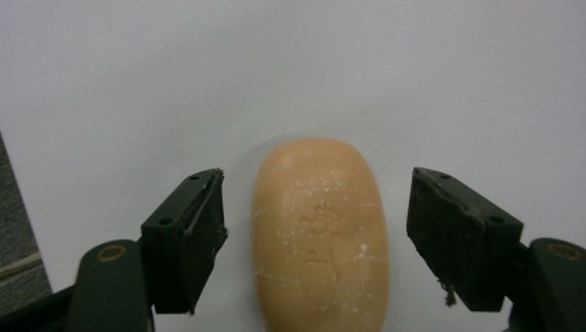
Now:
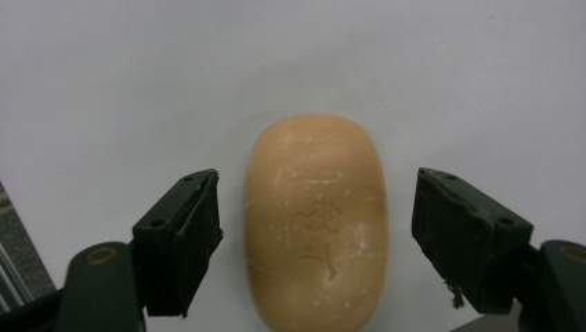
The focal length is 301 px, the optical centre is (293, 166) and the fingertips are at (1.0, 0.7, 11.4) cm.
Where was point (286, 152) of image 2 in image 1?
[290, 165]
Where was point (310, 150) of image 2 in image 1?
[310, 162]
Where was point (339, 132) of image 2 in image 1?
[335, 148]
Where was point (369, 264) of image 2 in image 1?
[372, 268]
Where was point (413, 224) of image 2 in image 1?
[408, 224]
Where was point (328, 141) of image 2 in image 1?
[326, 155]
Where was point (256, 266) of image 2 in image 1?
[264, 274]
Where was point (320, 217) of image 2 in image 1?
[322, 221]
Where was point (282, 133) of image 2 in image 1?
[286, 151]
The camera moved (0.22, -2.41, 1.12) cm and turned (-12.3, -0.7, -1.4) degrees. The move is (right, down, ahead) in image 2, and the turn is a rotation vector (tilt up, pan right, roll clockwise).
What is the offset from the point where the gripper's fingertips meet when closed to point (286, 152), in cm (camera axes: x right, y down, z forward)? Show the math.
Same point in image 1: (290, 165)
Lens distortion: small
With the camera's turn undone = (290, 165) rotated by (12.3, 0.7, 1.4) degrees = (294, 99)
Shift in y = 99 - 152 = -53 px
Pixels from centre = 99 - 166 = -67 px
Depth = (focal length * move down - pixels from centre * move ahead) / shift = (301 * (-2.41) - (-67) * 1.12) / (-53) = (-725.41 - (-75.04)) / (-53) = -650.37 / (-53) = 12.3 cm
Right of the camera = (x - centre x) * depth / focal length = (286 - 293) * 12.3 / 301 = -0.3 cm
Down from the camera = (y - centre y) * depth / focal length = (152 - 166) * 12.3 / 301 = -0.6 cm
From the fingertips = (right, down, depth) - fingertips = (-0.3, -0.6, 12.3) - (1.0, 0.7, 11.4) = (-1.3, -1.3, 0.9) cm
Is that point where the fingertips would close? maybe
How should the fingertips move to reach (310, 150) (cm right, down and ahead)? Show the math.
Same point in image 1: (310, 162)
Lens distortion: small
With the camera's turn undone = (310, 162) rotated by (12.3, 0.7, 1.4) degrees = (315, 97)
Shift in y = 97 - 150 = -53 px
Pixels from centre = 97 - 166 = -69 px
Depth = (focal length * move down - pixels from centre * move ahead) / shift = (301 * (-2.41) - (-69) * 1.12) / (-53) = (-725.41 - (-77.28)) / (-53) = -648.13 / (-53) = 12.2 cm
Right of the camera = (x - centre x) * depth / focal length = (310 - 293) * 12.2 / 301 = 0.7 cm
Down from the camera = (y - centre y) * depth / focal length = (150 - 166) * 12.2 / 301 = -0.6 cm
From the fingertips = (right, down, depth) - fingertips = (0.7, -0.6, 12.2) - (1.0, 0.7, 11.4) = (-0.3, -1.3, 0.8) cm
Is that point where the fingertips would close? maybe
